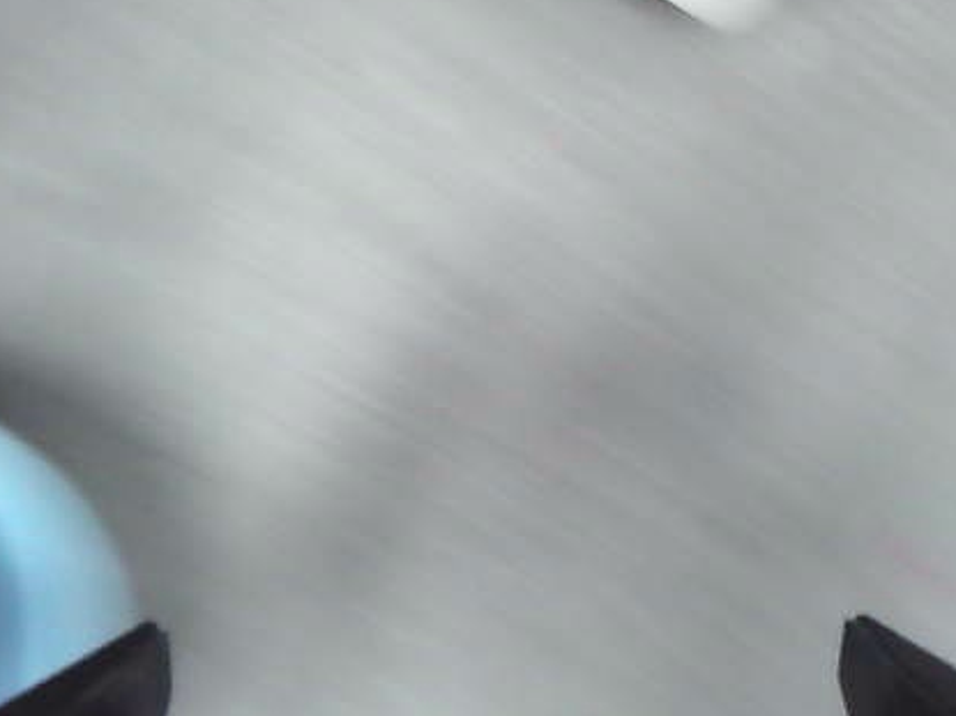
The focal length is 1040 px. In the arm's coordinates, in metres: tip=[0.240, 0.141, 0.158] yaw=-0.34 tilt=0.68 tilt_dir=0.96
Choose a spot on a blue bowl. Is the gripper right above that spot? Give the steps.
Blue bowl: at (19, 569)
Where the gripper would land: (384, 674)
Offset right in the picture ≈ -0.084 m
Offset up in the picture ≈ 0.020 m
Picture right, in the arm's axes = (cos(yaw), sin(yaw)) = (cos(-0.34), sin(-0.34)) = (0.943, -0.333)
Picture up, in the arm's axes = (-sin(yaw), cos(yaw)) = (0.333, 0.943)
Move = offset right × picture right + offset up × picture up = -0.084 × (0.943, -0.333) + 0.020 × (0.333, 0.943) = (-0.073, 0.047) m
New position = tip + move = (0.240, 0.141) + (-0.073, 0.047) = (0.167, 0.188) m
Length of the move = √((-0.073)² + 0.047²) = 0.087 m
Lined up (within 0.02 m)? 0.087 ≥ 0.02, so no
